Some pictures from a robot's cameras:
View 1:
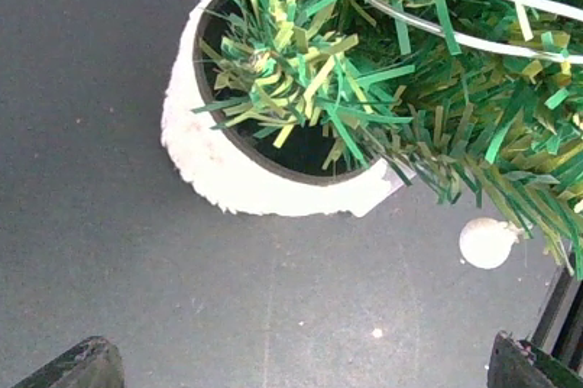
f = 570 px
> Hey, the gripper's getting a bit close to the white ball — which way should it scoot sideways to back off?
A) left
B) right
A) left
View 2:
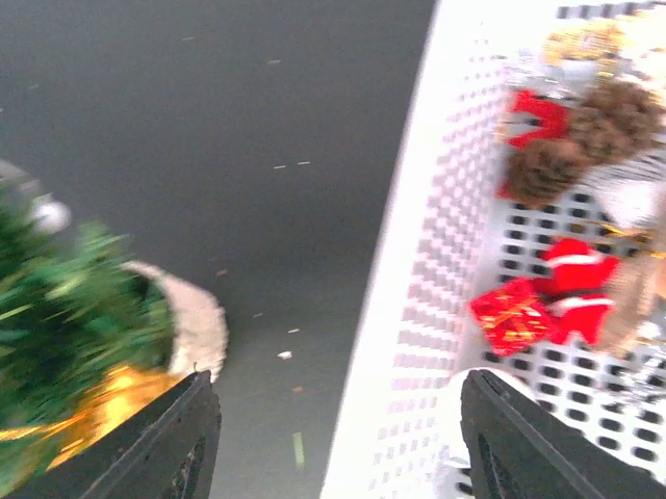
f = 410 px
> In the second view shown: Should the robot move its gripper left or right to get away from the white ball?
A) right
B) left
B) left
